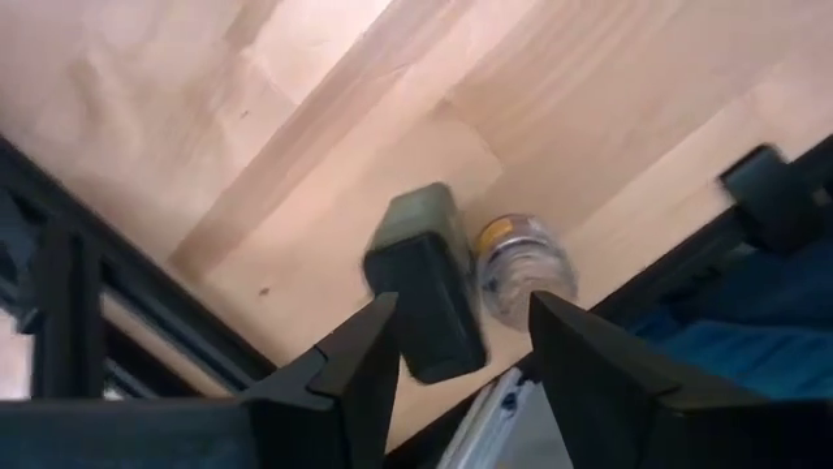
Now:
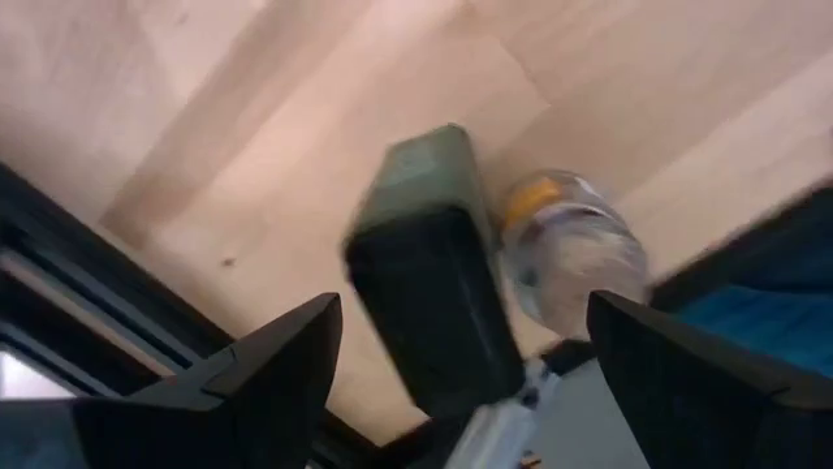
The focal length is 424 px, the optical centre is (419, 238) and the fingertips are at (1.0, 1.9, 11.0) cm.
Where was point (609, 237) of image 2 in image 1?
[548, 259]
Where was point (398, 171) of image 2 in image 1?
[398, 213]
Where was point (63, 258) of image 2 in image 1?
[144, 291]
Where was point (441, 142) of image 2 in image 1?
[428, 193]
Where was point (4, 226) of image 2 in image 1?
[102, 262]
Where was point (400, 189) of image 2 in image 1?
[398, 225]
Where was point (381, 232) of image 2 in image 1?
[385, 252]
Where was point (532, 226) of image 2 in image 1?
[495, 252]
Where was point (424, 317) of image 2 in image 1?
[416, 308]
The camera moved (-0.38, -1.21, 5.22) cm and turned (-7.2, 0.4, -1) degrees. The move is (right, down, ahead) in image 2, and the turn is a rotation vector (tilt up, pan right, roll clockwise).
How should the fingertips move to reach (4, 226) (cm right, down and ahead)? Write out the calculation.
Match in image 1: (102, 262)
Lens distortion: small
Without the rotation = (102, 262) rotated by (7.2, -0.4, 1) degrees = (97, 203)
Parallax in x = 97 - 4 = 93 px
Pixels from centre = 97 - 419 = -322 px
Depth = (focal length · move right - pixels from centre · move ahead) / parallax = (424 · (-0.38) - (-322) · 5.22) / 93 = (-161.12 - (-1680.84)) / 93 = 1519.72 / 93 = 16.3 cm
Right of the camera ≈ -16.2 cm
Down from the camera ≈ -0.5 cm
From the fingertips = (right, down, depth) - fingertips = (-16.2, -0.5, 16.3) - (1.0, 1.9, 11.0) = (-17.2, -2.4, 5.3) cm
Between the fingers? no
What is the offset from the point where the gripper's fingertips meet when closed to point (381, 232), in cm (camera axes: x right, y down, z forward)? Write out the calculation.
Match in image 1: (385, 252)
Lens distortion: small
Without the rotation = (385, 252) rotated by (7.2, -0.4, 1) degrees = (382, 198)
Parallax in y = 198 - 232 = -34 px
Pixels from centre = 198 - 238 = -40 px
Depth = (focal length · move down - pixels from centre · move ahead) / parallax = (424 · (-1.21) - (-40) · 5.22) / (-34) = (-513.04 - (-208.8)) / (-34) = -304.24 / (-34) = 8.9 cm
Right of the camera = (x - centre x) · depth / focal length = (381 - 419) · 8.9 / 424 = -0.8 cm
Down from the camera = (y - centre y) · depth / focal length = (232 - 238) · 8.9 / 424 = -0.1 cm
From the fingertips = (right, down, depth) - fingertips = (-0.8, -0.1, 8.9) - (1.0, 1.9, 11.0) = (-1.8, -2.0, -2.1) cm
Between the fingers? no
